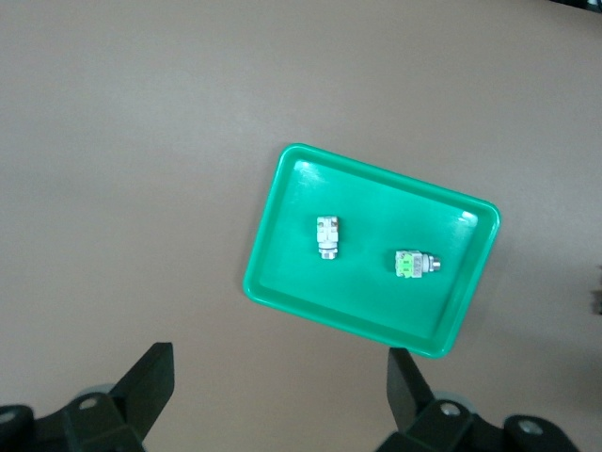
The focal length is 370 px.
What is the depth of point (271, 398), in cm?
61.8
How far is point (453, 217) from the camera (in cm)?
55.4
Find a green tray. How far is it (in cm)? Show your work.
Pixel: (388, 211)
Edge pixels: (262, 218), (476, 285)
Size in pixels = √((476 − 262)² + (285 − 218)²) = 224 px
Actual size ≈ 33.5 cm
Distance from the camera = focal length × actual size ÷ size in pixels = 370 × 33.5 ÷ 224 = 55.3 cm
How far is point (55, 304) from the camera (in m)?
0.619
